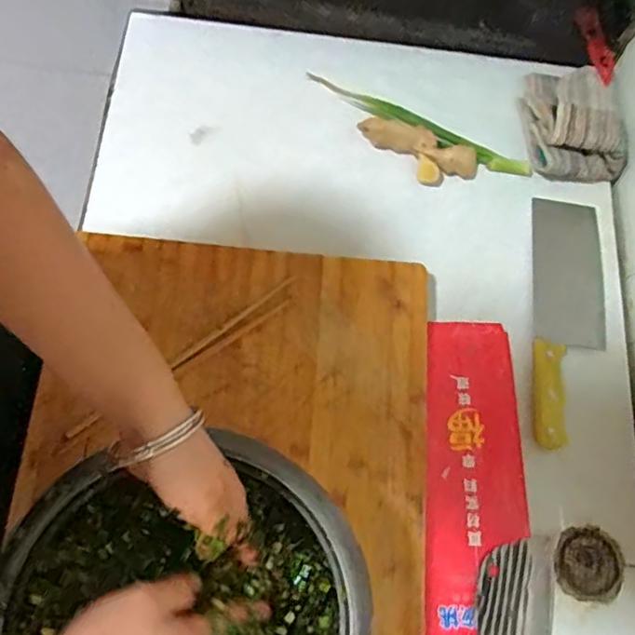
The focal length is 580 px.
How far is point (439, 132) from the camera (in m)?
0.686
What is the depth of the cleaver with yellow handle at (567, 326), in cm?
63.5
